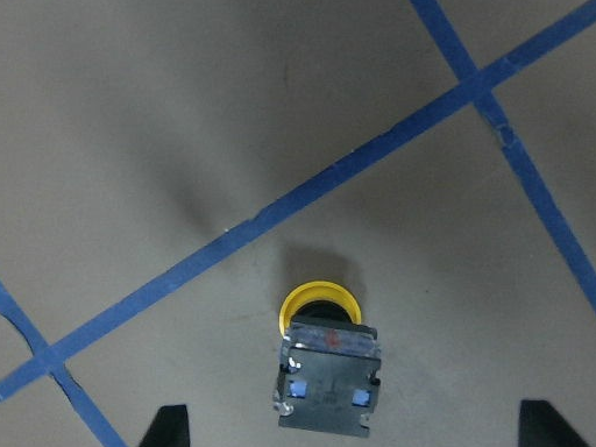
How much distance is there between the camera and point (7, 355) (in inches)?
10.15

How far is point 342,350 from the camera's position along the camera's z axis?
0.608 feet

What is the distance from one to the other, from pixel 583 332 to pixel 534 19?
149mm

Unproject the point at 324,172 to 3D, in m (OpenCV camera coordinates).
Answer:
(0.012, -0.023, 0.242)

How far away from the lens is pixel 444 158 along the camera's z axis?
242mm

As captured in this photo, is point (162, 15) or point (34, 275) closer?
point (162, 15)

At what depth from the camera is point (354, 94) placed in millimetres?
237

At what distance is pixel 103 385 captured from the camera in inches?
10.28

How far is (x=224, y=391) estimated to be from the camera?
0.860ft

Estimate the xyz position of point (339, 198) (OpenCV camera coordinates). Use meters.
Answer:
(0.019, -0.011, 0.245)

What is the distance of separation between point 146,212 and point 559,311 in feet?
0.657

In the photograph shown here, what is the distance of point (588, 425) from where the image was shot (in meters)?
0.267

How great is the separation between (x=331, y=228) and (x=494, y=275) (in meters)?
0.081

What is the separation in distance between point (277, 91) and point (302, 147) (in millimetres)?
27

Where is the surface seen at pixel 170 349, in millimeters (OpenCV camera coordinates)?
(-60, 60, 258)

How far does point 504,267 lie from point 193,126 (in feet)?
0.516

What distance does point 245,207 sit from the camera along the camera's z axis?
0.246 metres

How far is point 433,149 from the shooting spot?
0.793 ft

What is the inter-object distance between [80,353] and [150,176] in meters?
0.092

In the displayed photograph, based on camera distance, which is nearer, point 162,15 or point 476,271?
point 162,15

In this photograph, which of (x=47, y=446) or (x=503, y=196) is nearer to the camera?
(x=503, y=196)
